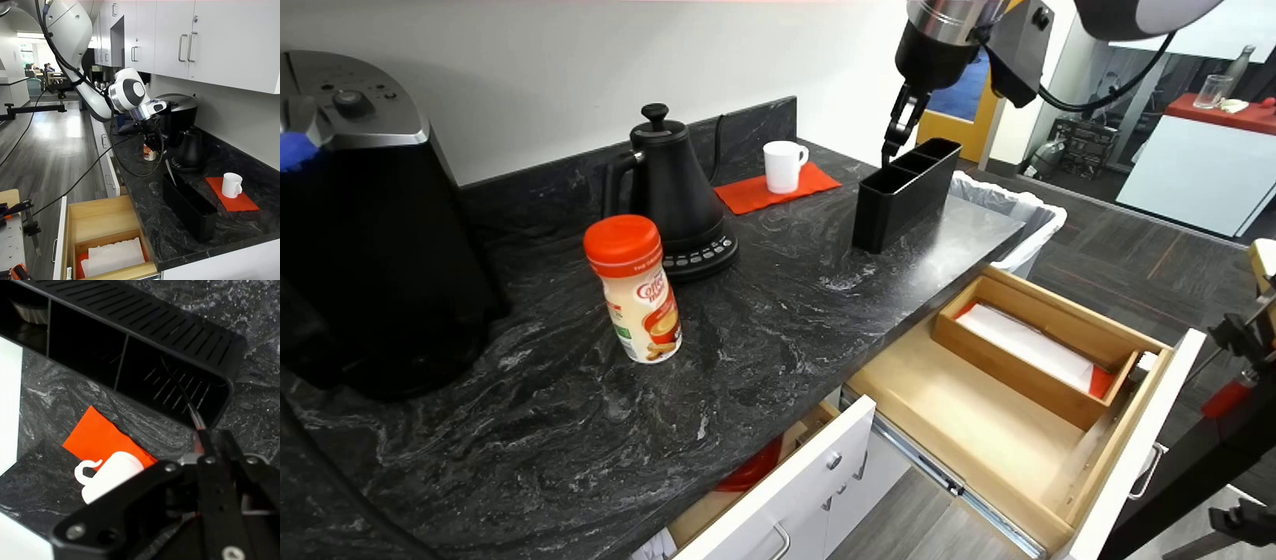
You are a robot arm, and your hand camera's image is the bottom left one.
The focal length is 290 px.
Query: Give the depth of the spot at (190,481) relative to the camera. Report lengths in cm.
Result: 12.1 centimeters
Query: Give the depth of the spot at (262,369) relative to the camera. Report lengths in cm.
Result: 30.5 centimeters
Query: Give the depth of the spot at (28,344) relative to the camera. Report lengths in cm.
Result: 28.4 centimeters
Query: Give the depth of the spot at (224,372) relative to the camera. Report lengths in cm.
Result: 21.6 centimeters
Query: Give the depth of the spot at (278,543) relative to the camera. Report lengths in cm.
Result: 8.1 centimeters
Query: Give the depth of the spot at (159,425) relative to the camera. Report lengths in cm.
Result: 41.8 centimeters
